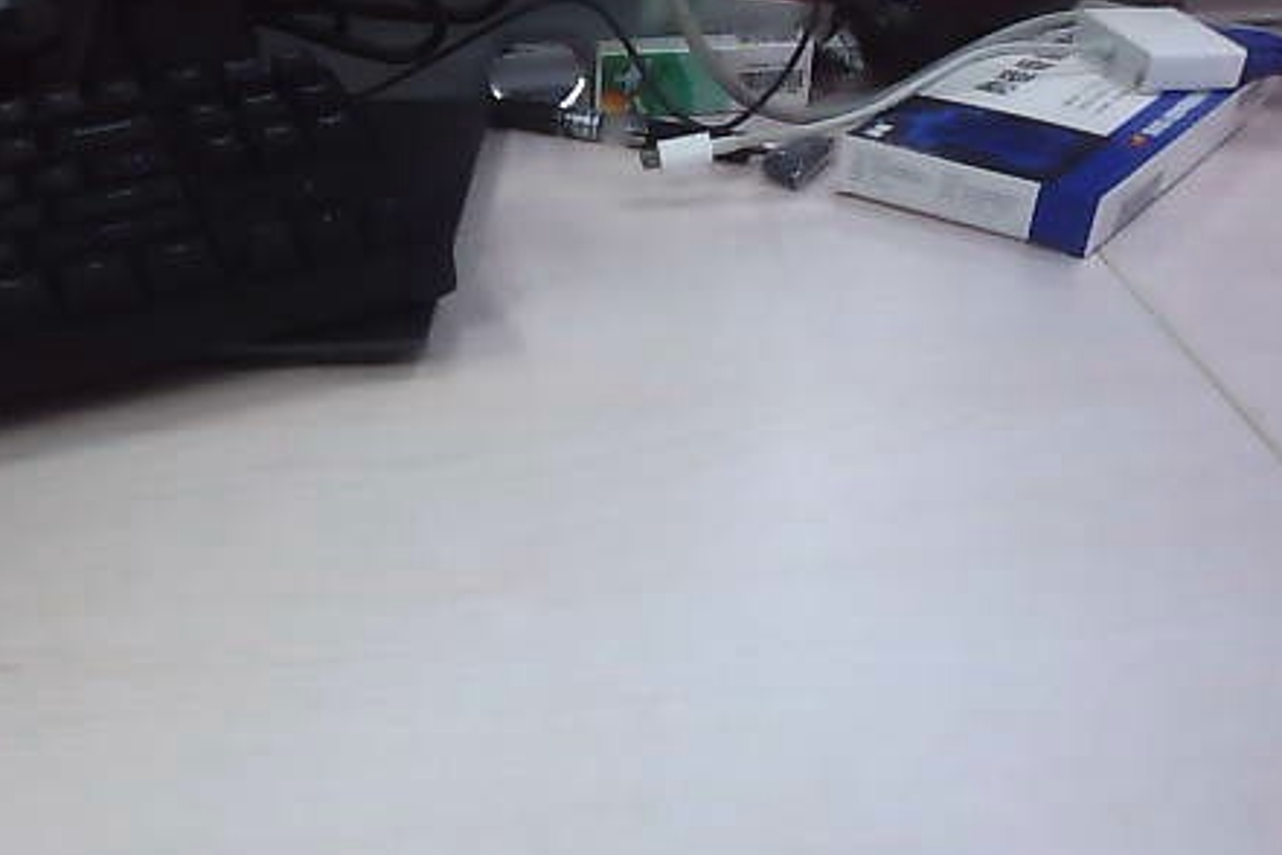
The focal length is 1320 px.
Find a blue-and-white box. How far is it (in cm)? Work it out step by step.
Pixel: (1042, 152)
Endpoints: (862, 125), (1190, 171)
Size in pixels = sqrt((1190 - 862)^2 + (171 - 125)^2) = 331 px
Physical size: about 12.3 cm
Depth = focal length * physical size / size in pixels = 1320 * 12.3 / 331 = 49.1 cm
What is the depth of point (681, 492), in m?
0.36
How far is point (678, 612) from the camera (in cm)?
31.9
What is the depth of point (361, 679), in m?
0.30
